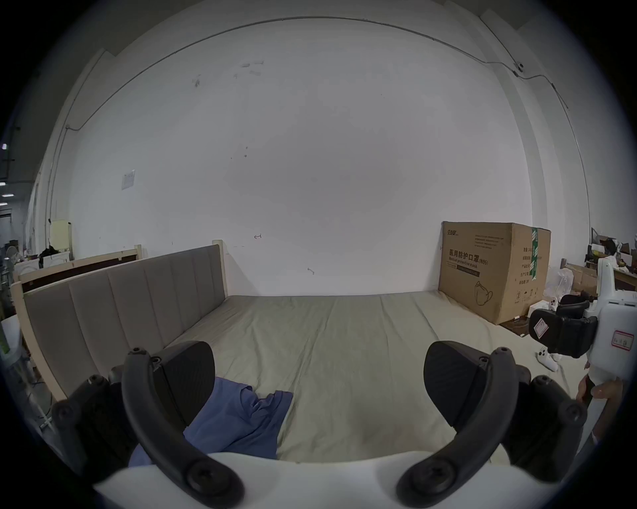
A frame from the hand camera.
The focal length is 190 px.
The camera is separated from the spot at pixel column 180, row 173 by 107 cm.
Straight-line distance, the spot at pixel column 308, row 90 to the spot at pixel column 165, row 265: 138 cm.
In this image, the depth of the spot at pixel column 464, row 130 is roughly 99 cm.
